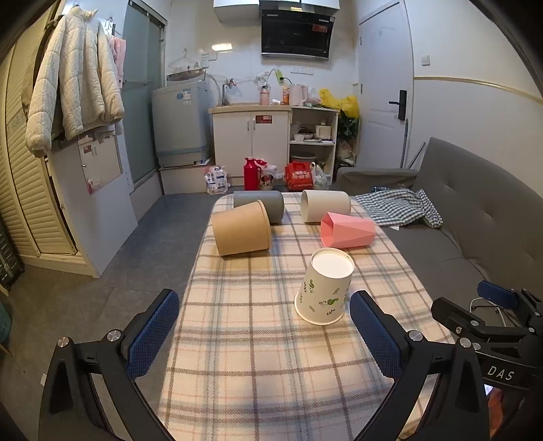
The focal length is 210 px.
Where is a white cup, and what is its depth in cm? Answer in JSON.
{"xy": [325, 205], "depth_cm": 41.9}
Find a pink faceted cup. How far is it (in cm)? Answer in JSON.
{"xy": [348, 231], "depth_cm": 34.8}
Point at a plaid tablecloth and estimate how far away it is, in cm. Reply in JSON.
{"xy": [258, 339], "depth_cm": 23.1}
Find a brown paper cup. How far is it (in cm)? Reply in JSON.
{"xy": [241, 228], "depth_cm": 32.6}
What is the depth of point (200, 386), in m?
0.174
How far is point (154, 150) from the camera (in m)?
1.744
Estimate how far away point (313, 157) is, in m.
1.985
